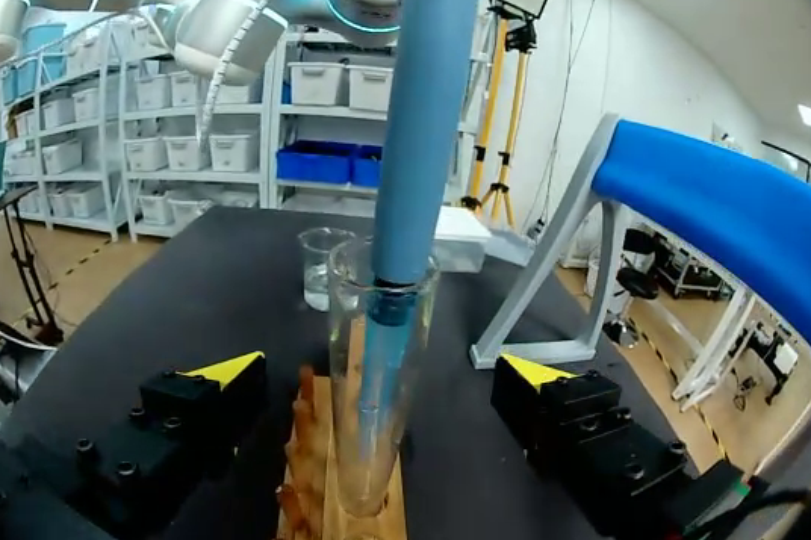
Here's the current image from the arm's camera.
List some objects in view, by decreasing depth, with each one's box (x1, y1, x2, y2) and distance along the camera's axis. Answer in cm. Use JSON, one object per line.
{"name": "white storage bin", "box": [138, 194, 174, 225], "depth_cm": 182.8}
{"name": "white storage bin", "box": [209, 133, 259, 172], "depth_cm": 169.4}
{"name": "white storage bin", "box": [163, 136, 210, 171], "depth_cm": 166.3}
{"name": "blue storage bin", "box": [277, 141, 357, 183], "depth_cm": 164.9}
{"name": "blue storage bin", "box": [351, 145, 383, 188], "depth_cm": 164.1}
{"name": "white storage bin", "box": [124, 138, 168, 172], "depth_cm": 161.2}
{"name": "white storage bin", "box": [171, 71, 200, 107], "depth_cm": 151.4}
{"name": "white storage bin", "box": [136, 74, 171, 110], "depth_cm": 150.7}
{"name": "white storage bin", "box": [289, 62, 345, 106], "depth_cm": 148.6}
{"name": "white storage bin", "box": [346, 65, 393, 112], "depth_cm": 147.6}
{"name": "black office chair", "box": [602, 228, 660, 348], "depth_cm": 141.9}
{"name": "white storage bin", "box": [433, 207, 492, 272], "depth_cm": 46.8}
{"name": "glass beaker", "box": [298, 227, 356, 312], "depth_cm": 37.2}

